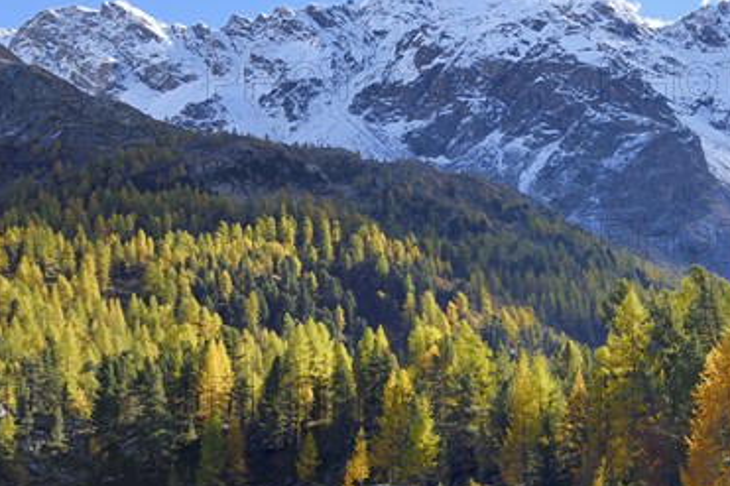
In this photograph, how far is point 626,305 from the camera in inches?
3108

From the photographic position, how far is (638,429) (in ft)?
246

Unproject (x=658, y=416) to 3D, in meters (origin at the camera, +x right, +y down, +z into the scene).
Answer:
(20.79, 12.27, 74.18)

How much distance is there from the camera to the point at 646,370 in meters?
77.3

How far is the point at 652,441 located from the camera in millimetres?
73366

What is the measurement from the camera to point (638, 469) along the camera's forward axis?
7773 centimetres

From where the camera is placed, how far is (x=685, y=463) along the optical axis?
69.7 meters

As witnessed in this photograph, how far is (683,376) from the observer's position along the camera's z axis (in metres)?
71.8

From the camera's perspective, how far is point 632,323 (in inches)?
3079

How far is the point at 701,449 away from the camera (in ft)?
202

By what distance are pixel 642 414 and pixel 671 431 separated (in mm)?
6415

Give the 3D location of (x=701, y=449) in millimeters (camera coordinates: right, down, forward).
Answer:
(19859, 12187, 61565)

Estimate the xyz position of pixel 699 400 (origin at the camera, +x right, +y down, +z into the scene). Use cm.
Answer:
(1984, 933, 6201)
